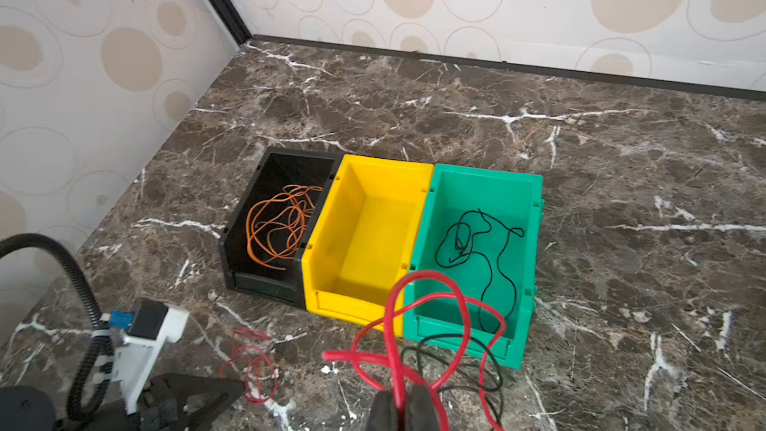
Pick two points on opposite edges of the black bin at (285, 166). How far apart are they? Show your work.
Actual size: about 18.2 cm
Opposite edges: (257, 295), (292, 149)
Size in the image = sqrt((292 - 257)^2 + (295 - 149)^2) = 150 px
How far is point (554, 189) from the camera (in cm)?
45.6
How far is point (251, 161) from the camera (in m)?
0.598
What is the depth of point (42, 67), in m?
0.549
